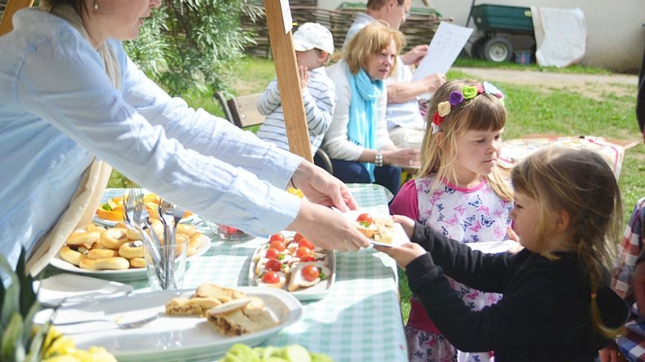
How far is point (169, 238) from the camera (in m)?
1.851
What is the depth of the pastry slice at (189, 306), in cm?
168.7
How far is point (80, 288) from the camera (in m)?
1.916
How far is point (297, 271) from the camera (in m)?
1.929
